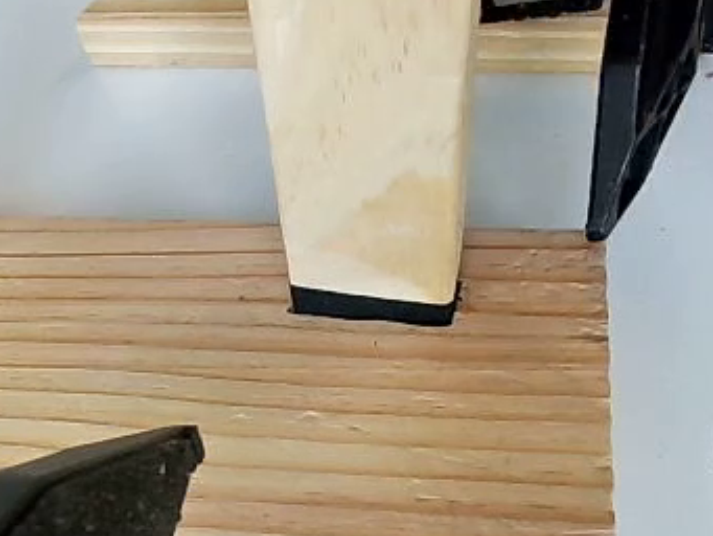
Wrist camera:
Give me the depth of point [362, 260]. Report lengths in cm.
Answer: That's 14.5 centimetres.
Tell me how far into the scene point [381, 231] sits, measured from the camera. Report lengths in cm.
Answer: Its depth is about 14.0 centimetres.
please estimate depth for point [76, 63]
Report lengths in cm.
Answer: It's 30.5 centimetres away.
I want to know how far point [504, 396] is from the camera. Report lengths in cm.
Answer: Close to 12.9 centimetres.
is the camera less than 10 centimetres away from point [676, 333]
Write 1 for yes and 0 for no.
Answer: 0
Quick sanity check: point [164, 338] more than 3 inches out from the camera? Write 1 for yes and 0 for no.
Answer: 1
